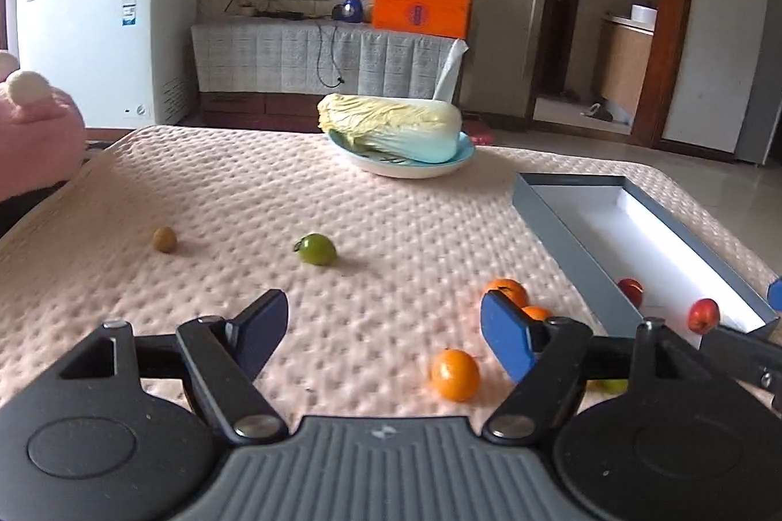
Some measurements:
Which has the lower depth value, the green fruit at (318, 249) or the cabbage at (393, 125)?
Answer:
The green fruit, it seems.
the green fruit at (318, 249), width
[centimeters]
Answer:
Close to 3 centimeters.
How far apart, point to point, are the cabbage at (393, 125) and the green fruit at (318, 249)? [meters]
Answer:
My estimate is 0.24 meters.
